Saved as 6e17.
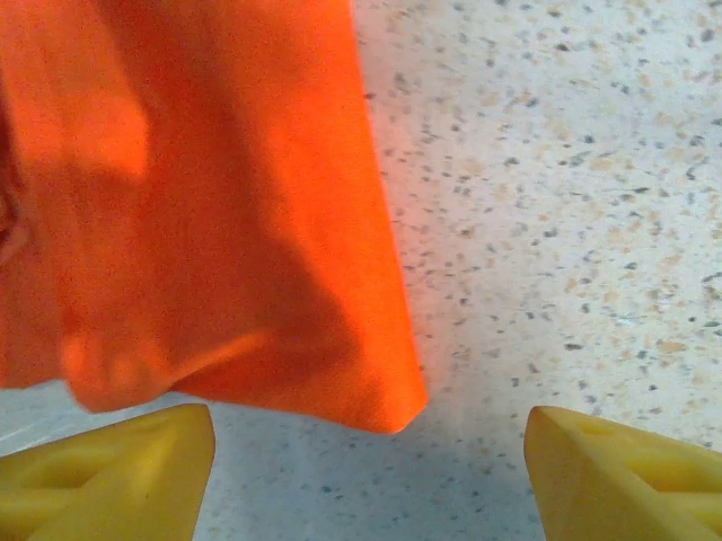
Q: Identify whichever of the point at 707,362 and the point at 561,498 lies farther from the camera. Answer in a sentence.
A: Seen from the camera, of the point at 707,362 and the point at 561,498 the further one is the point at 707,362.
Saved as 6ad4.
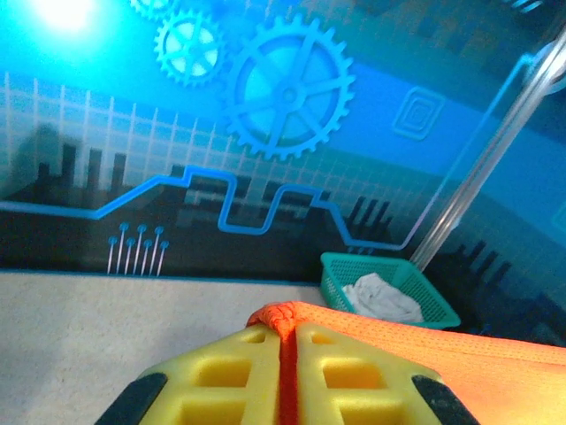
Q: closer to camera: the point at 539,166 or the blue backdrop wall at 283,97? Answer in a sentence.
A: In the depth comparison of the point at 539,166 and the blue backdrop wall at 283,97, the closer one is the blue backdrop wall at 283,97.
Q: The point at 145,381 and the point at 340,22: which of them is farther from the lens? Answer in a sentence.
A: In terms of distance to the camera, between the point at 145,381 and the point at 340,22 the larger belongs to the point at 340,22.
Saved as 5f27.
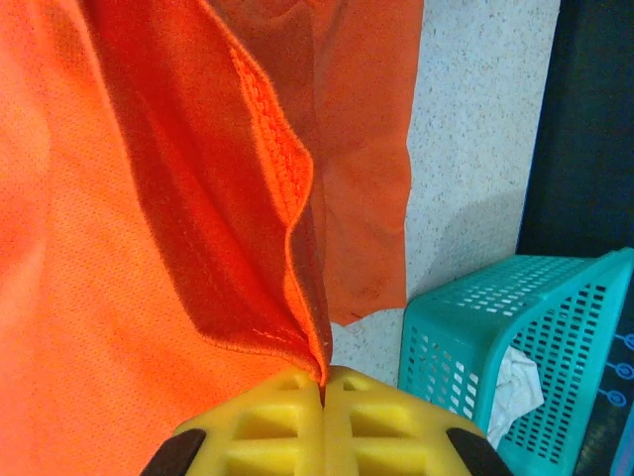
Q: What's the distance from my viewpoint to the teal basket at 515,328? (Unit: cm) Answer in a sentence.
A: The teal basket at 515,328 appears at a camera distance of 25.0 centimeters.
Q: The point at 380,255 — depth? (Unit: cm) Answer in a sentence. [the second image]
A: Seen from the camera, the point at 380,255 lies at a depth of 106.1 centimeters.
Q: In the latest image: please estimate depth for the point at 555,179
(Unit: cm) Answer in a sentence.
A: Measured from the camera, the point at 555,179 is 43.0 centimeters away.
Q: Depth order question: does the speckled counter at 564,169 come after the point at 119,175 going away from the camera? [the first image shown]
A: No
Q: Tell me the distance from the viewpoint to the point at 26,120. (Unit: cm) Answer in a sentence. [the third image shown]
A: The distance from the camera to the point at 26,120 is 14.9 centimeters.
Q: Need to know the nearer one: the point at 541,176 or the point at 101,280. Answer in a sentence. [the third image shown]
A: When the point at 541,176 and the point at 101,280 are compared by distance to the camera, the closer is the point at 101,280.
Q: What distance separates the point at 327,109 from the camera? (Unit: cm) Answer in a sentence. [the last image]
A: From the lens, the point at 327,109 is about 23.3 centimeters away.
